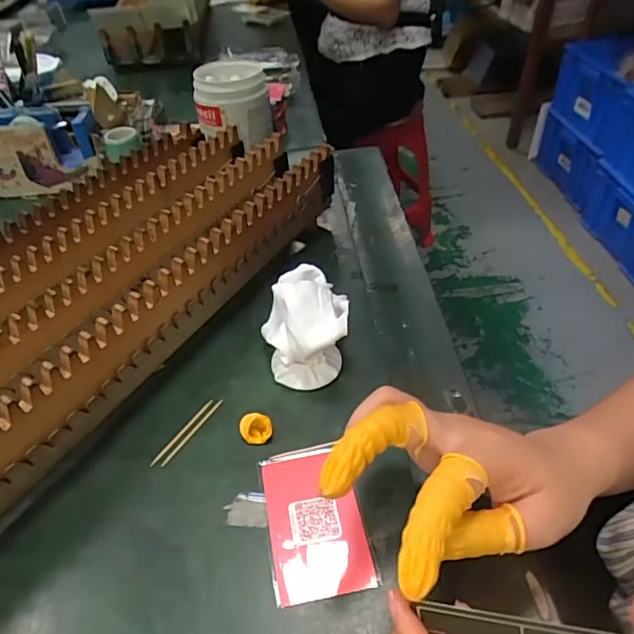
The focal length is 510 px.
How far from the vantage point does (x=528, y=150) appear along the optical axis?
2.218 m

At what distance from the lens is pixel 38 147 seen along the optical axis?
0.555m

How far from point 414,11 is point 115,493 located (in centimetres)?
133.9

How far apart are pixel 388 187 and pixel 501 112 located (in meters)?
1.962

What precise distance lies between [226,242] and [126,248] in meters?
0.076

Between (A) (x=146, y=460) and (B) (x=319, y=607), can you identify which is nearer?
(B) (x=319, y=607)

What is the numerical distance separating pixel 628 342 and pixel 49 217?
1.471 m

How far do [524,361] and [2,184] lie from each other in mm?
1262

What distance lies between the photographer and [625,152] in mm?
1549

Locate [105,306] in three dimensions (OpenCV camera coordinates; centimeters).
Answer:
(-16.1, -0.8, 38.2)

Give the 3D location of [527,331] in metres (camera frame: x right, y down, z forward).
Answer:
(0.604, 0.044, 1.468)

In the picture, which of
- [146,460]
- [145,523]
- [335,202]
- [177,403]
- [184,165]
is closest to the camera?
[145,523]

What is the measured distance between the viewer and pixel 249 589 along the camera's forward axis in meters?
0.275

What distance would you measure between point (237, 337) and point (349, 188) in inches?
10.59

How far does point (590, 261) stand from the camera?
1686 millimetres

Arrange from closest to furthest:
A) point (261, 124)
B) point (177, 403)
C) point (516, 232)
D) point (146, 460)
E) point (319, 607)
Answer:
point (319, 607)
point (146, 460)
point (177, 403)
point (261, 124)
point (516, 232)

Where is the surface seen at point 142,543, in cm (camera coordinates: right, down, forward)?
(-10.4, 13.4, 29.5)

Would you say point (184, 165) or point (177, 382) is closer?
point (177, 382)

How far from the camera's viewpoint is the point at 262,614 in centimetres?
26.5

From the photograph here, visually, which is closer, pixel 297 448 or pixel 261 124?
pixel 297 448

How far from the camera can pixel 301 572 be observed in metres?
0.279

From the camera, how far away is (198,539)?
296 mm

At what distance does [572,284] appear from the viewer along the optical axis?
1604 mm
